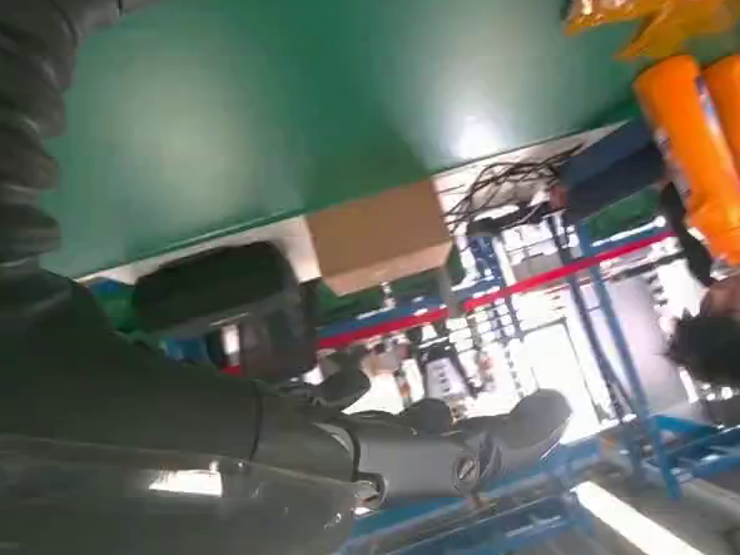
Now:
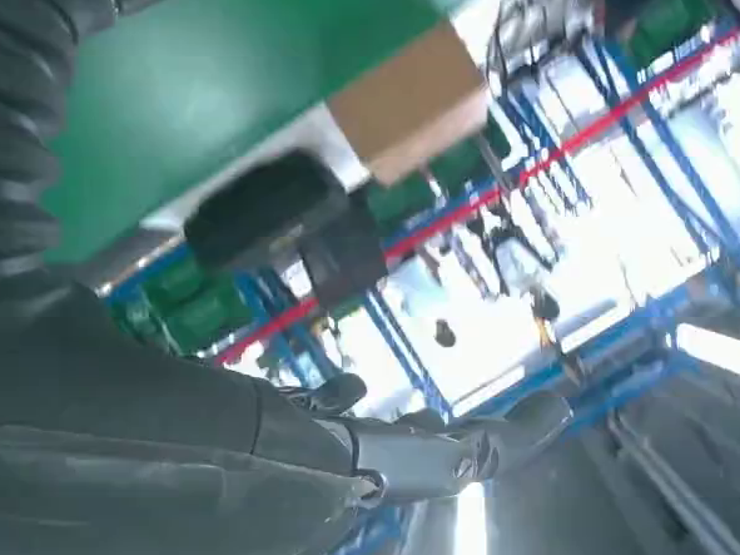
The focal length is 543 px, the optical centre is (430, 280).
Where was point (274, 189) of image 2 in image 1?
[234, 274]
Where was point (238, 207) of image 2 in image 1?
[194, 280]
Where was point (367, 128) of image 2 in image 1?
[336, 245]
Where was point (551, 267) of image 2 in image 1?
[476, 392]
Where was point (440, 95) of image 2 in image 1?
[408, 238]
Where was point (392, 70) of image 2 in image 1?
[372, 205]
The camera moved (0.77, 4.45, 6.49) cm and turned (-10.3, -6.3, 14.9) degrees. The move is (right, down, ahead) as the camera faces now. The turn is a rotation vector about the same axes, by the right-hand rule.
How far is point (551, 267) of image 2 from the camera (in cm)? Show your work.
Same point in image 1: (476, 392)
Lens distortion: small
With the camera's turn undone = (476, 392) rotated by (10.3, 6.3, -14.9) degrees = (550, 272)
Shift in y = 272 − 267 = 5 px, too small to triangulate
Depth by eye ≈ 339.8 cm
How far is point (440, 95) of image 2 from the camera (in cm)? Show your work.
Same point in image 1: (408, 238)
Lens distortion: small
With the camera's turn undone = (408, 238) rotated by (10.3, 6.3, -14.9) degrees = (444, 138)
Shift in y = 138 − 95 = 43 px
Pixels from centre = 138 − 280 = -142 px
Depth = (focal length × move down − pixels from centre × move ahead) / shift = (543 × 4.45 − (-142) × 6.49) / 43 = (2416.35 − (-921.58)) / 43 = 3337.93 / 43 = 77.6 cm
